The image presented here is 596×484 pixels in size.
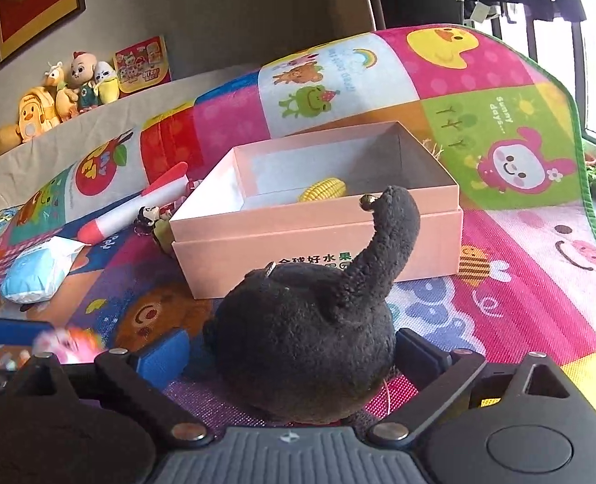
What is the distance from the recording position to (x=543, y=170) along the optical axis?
0.334 m

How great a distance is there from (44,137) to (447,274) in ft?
5.082

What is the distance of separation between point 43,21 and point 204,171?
1.546 m

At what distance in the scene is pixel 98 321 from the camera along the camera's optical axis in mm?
245

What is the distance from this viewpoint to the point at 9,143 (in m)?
1.179

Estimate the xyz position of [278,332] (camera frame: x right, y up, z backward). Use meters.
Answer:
(-0.006, -0.029, -0.108)

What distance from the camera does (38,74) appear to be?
1.147 m

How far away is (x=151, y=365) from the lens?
96 millimetres

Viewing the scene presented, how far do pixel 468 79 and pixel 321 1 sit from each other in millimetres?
904

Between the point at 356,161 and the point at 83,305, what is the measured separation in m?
0.327

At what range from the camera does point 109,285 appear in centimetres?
29.4

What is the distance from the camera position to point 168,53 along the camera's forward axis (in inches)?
44.05

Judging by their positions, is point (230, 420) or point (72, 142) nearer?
point (230, 420)

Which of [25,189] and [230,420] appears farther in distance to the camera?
[25,189]

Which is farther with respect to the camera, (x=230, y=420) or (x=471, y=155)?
(x=471, y=155)

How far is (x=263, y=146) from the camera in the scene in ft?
1.254

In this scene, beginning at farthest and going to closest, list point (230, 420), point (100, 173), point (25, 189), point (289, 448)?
point (25, 189) > point (100, 173) > point (230, 420) > point (289, 448)

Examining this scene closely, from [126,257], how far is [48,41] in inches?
61.88

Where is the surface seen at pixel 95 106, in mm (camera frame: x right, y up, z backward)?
(-854, 585, -1188)

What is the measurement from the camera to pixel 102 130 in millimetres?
1073

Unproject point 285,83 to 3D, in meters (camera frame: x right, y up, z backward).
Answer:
(-0.015, 0.215, -0.428)

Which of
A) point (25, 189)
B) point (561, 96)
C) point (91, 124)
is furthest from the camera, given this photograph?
point (25, 189)

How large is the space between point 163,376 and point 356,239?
0.487ft
